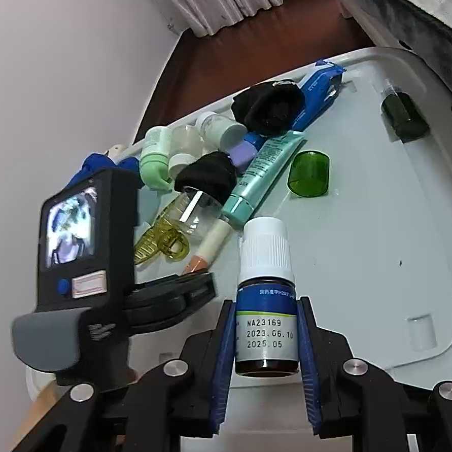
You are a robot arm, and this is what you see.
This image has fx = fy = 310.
Q1. Which one is farther, camera-wise: the white lid near (265,247) or the teal tube near (277,151)?
A1. The teal tube.

Q2. What would you say the width of the white lid near (265,247) is? Measure in mm.
A2. Roughly 20 mm.

